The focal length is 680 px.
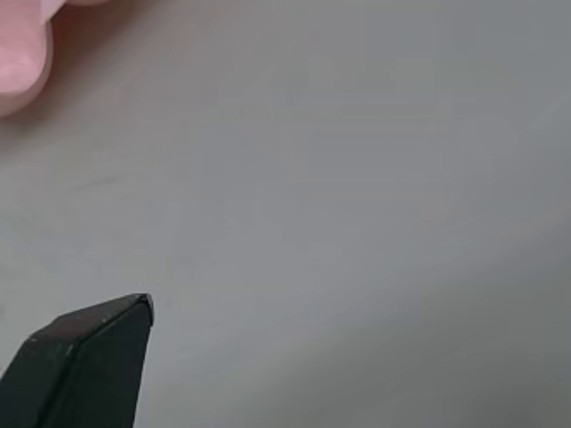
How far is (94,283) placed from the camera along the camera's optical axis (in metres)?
0.171

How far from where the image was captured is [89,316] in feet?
0.289

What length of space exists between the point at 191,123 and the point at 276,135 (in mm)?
24

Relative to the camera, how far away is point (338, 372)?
14.8 cm

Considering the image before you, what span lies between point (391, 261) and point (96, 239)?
0.251 ft

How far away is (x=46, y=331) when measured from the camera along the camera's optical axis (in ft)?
0.259

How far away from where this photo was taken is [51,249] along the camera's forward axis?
177mm

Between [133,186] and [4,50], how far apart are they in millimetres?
51

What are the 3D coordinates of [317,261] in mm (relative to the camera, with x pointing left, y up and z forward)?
(-8, -12, 167)

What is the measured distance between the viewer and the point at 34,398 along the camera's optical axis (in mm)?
65

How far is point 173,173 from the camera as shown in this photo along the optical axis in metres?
0.184

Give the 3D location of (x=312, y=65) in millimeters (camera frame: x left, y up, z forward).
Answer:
(-8, 42, 196)

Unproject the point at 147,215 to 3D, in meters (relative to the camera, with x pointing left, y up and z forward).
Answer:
(0.036, -0.001, 0.179)

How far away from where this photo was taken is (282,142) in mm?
186

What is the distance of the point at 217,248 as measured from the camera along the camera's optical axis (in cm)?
17.2
